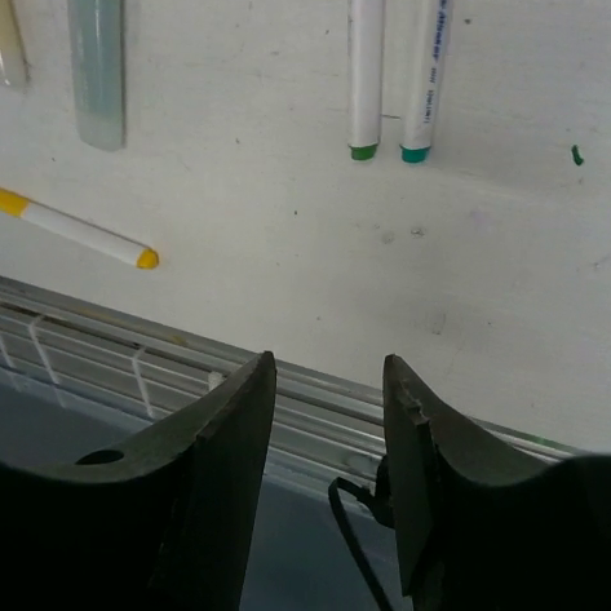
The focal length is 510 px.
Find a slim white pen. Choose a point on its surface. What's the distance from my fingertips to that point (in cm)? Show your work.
Where the fingertips would meet: pixel (327, 365), depth ≈ 14.9 cm
Slim white pen: pixel (367, 48), depth ≈ 19.6 cm
Ahead = object depth − fingertip depth = 19.6 − 14.9 = 4.7 cm
Right of the fingertips ≈ 1.3 cm
Down from the fingertips ≈ -11.8 cm
Total distance = √(ahead² + right² + down²) = √(4.7² + 1.3² + (-11.8)²) = 12.8 cm
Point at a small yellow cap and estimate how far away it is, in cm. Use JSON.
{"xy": [149, 261], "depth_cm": 30.1}
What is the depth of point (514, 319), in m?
0.242
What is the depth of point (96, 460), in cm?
7.3
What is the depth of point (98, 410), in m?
0.437
